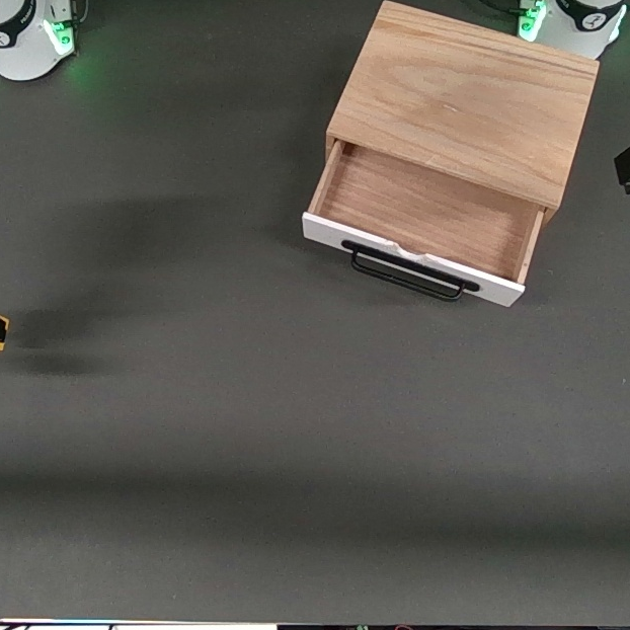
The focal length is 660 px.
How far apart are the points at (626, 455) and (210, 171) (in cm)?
81.0
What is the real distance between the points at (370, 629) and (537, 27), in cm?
104.3
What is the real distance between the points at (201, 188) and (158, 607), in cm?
66.5
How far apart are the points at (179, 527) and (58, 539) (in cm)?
18.1
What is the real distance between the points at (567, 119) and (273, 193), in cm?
48.3
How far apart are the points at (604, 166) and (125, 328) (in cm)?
86.8
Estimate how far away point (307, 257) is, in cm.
111.8
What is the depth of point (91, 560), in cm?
96.6
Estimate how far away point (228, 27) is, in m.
1.280
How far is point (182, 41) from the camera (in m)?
1.276
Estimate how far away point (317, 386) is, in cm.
104.3
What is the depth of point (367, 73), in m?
0.990
